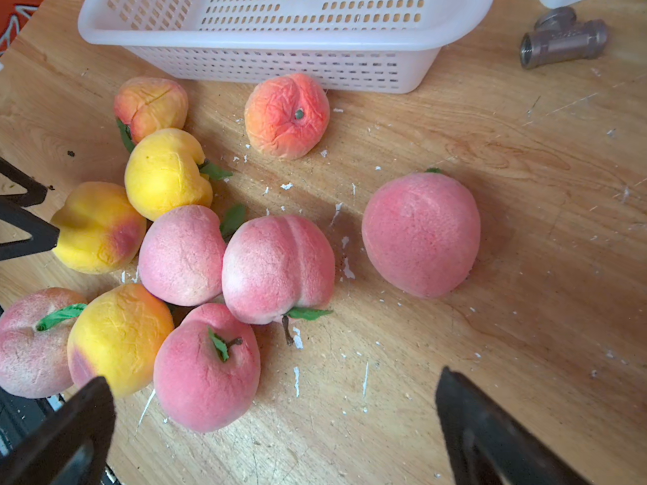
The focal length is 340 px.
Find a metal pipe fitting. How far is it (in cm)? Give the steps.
Pixel: (562, 35)
Edge pixels: (557, 8), (566, 60)
Size in the image = sqrt((566 - 557)^2 + (60 - 8)^2) = 53 px
True size: about 3.8 cm
Distance = focal length * true size / size in the image = 340 * 3.8 / 53 = 24.4 cm
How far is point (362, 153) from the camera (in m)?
0.298
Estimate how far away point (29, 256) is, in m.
0.391
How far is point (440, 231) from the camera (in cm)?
19.6
